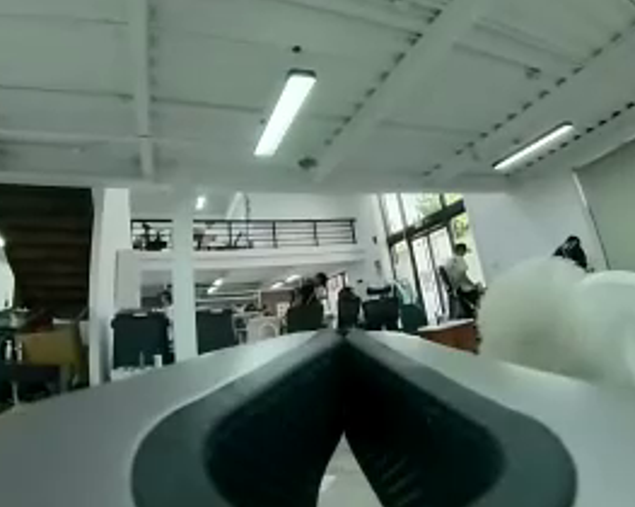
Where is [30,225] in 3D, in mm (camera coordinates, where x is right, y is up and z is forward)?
(-3660, 155, 4105)

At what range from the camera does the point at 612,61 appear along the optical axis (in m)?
2.527

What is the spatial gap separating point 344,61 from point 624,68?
319.2 centimetres

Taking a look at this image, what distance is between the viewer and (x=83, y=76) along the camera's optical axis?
228.7cm

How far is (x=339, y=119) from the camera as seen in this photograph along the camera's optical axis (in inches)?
133.37

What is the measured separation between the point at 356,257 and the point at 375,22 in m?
5.348

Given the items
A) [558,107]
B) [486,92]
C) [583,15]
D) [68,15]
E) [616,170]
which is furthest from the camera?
[616,170]

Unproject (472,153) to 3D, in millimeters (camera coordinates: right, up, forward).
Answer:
(2037, 1247, 4431)

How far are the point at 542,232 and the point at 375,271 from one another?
3120 millimetres

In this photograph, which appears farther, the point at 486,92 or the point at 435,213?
the point at 435,213

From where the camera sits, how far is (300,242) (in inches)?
276.02

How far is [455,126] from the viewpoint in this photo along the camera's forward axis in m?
3.815

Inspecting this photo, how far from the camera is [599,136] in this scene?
439.0 cm

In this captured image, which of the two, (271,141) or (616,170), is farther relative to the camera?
(616,170)

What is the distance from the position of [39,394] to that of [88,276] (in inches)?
78.42

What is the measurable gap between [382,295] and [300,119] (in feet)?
9.326

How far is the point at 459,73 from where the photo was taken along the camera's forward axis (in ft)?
9.063

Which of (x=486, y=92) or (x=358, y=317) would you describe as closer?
(x=486, y=92)

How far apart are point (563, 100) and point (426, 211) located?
3.516 m

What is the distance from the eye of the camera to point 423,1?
74.34 inches

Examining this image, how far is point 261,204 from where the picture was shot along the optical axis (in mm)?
7137

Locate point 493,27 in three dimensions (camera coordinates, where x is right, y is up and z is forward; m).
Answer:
(1.334, 1.623, 2.189)

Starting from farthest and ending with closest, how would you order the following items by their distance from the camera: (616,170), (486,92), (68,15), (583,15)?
(616,170)
(486,92)
(583,15)
(68,15)
